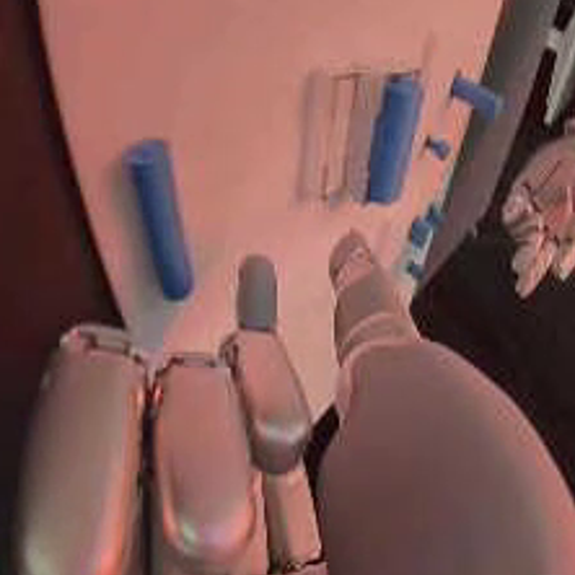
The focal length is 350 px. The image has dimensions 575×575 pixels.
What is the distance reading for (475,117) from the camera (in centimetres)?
37.5

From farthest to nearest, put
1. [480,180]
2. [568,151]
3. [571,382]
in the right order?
1. [571,382]
2. [480,180]
3. [568,151]

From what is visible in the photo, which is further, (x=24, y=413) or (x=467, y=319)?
(x=467, y=319)

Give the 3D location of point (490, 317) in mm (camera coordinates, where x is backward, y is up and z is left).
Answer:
(-1008, -58, -655)

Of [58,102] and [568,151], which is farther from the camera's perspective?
[568,151]

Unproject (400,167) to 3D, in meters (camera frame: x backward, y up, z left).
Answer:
(-0.200, 0.059, -0.066)

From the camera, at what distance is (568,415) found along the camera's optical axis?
0.817 meters

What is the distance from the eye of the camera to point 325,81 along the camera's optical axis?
0.519 ft

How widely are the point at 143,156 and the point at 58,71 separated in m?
0.034

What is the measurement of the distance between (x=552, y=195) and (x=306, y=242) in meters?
0.314

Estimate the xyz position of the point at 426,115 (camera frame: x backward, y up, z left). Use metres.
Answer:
(-0.252, 0.111, -0.105)

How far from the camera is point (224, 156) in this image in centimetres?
14.4

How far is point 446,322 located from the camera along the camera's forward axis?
988 mm

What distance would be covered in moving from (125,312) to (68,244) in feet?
0.115

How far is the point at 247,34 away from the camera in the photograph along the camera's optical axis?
0.126m

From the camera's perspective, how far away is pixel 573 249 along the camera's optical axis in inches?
11.37

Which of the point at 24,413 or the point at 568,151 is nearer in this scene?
the point at 24,413

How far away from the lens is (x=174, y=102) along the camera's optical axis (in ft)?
0.384

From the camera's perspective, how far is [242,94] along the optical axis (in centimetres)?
13.7

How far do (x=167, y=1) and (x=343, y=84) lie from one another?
0.295ft

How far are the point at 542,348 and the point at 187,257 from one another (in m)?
1.211

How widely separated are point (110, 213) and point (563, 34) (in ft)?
5.714

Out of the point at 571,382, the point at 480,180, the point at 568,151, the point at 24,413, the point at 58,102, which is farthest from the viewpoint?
the point at 571,382
